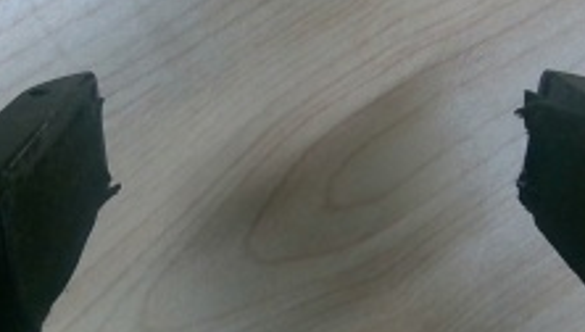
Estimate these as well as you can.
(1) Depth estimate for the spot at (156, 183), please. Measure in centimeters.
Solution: About 13.3 cm.
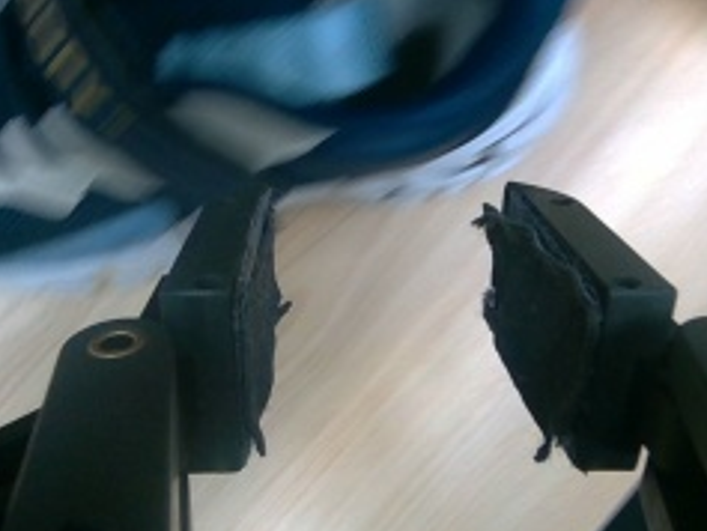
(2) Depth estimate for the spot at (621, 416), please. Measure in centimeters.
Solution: About 8.6 cm.
